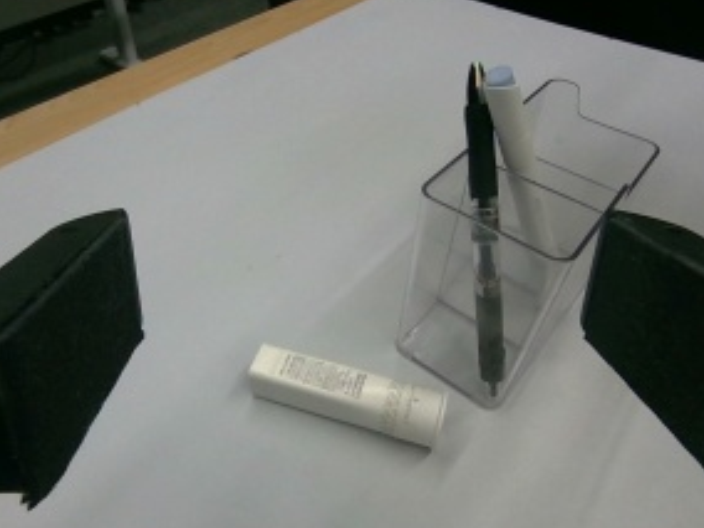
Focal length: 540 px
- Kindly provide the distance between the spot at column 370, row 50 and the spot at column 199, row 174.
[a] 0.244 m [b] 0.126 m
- [a]
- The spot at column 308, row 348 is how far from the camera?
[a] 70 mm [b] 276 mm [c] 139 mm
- [b]
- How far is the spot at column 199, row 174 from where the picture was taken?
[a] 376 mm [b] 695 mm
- [a]
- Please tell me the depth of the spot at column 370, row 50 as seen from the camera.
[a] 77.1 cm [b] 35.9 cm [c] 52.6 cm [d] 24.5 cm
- [c]
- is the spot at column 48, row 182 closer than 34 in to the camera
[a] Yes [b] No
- [a]
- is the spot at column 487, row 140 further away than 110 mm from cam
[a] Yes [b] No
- [a]
